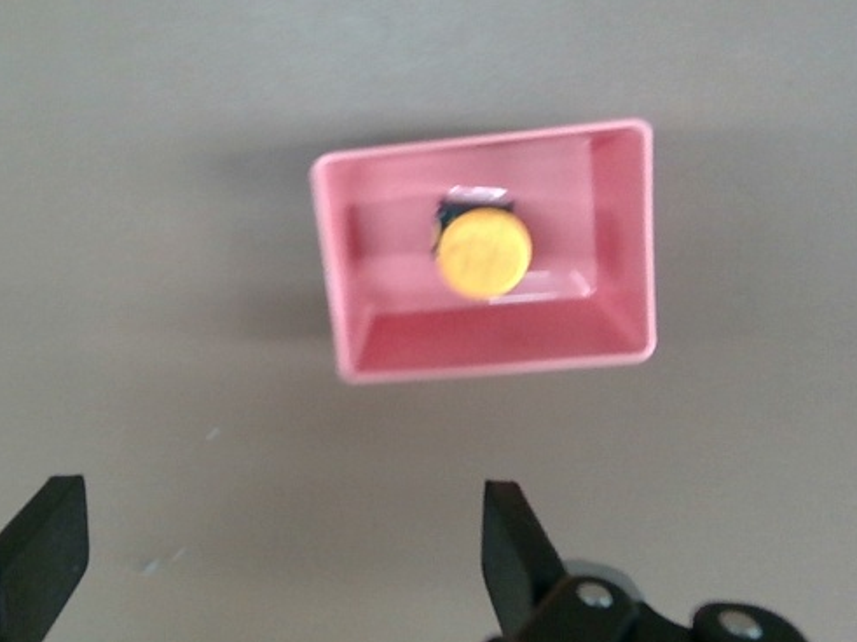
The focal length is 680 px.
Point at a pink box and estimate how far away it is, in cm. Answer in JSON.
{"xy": [578, 311], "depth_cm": 36.2}
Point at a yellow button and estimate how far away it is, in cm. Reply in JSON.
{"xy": [484, 250], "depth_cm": 29.0}
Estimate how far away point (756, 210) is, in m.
0.352
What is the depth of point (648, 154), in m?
0.285
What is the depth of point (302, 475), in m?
0.420
